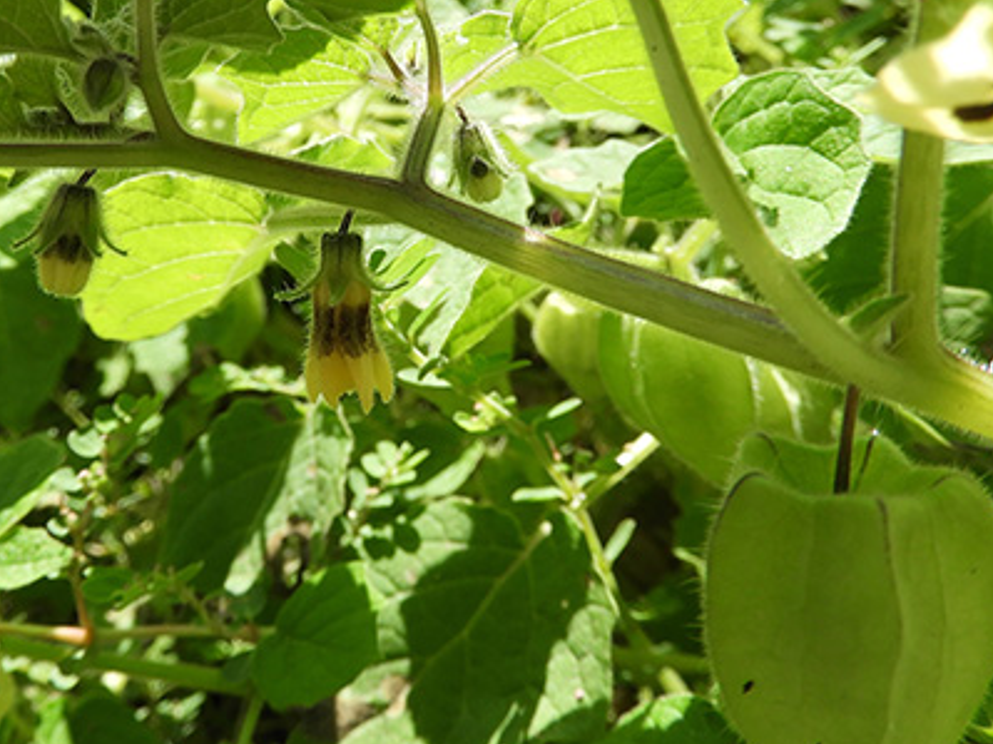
How far is the spot at pixel [411, 658] from where the picture was taken, in m? Leave out the unit.
=> 0.210
Which has the lower depth value, the green unripe husk near [854, 630] or the green leaf near [471, 660]?
=> green unripe husk
farther from camera: the drooping flower near [344, 327] or the spot at pixel [914, 269]?
=> drooping flower near [344, 327]
Distance of the spot at pixel [820, 200] from the lens, in m? Leave out the unit.
=> 0.171
Work out how far the spot at pixel [486, 170] is from the camera's viewpoint. Report lengths in m. Leave out the unit.
=> 0.166
What is the true 3D distance from the green leaf near [471, 660] to the green unripe husk near [854, 630], in m? Leave out the unit.
=> 0.072
Find the real distance, not the image one, between the spot at pixel [914, 269] and the drooping flower near [344, 327]. Report lengths in m. Leave out the unit.
=> 0.053
Between the spot at pixel [486, 170] and the spot at pixel [820, 200], what's the distance, in m? Leave out the unit.
=> 0.033
